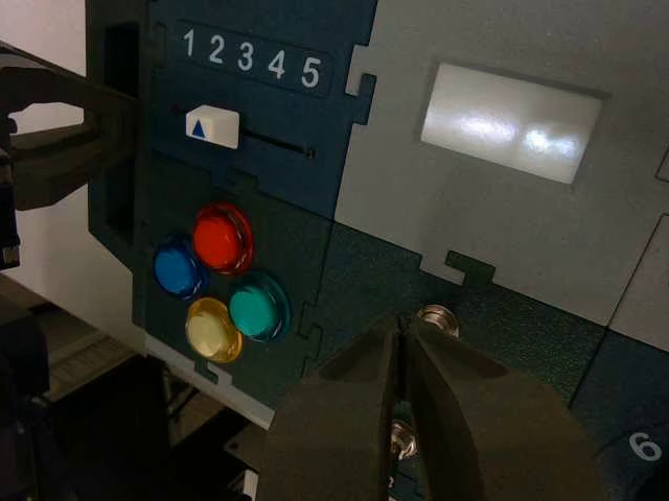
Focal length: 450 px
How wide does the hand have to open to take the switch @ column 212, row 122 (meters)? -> Maybe 0.020m.
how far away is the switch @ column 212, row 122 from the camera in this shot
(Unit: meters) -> Its depth is about 0.171m.
